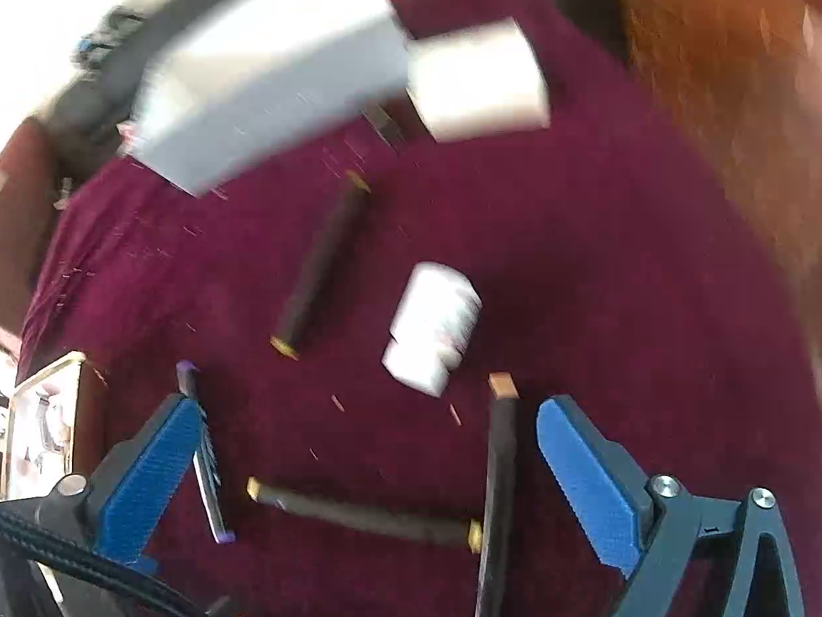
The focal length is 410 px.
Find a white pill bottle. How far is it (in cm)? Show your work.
Pixel: (439, 307)
Endpoints: (408, 385), (455, 270)
Apparent span = √((455 - 408)² + (385 - 270)²) = 124 px
Physical span ≈ 7.5 cm
Distance from the camera = focal length × physical span / apparent span = 410 × 7.5 / 124 = 24.8 cm
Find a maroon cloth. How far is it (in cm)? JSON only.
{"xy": [626, 289], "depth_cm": 22.9}
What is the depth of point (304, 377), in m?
0.294
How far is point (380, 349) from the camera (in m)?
0.281
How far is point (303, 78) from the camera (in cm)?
33.0
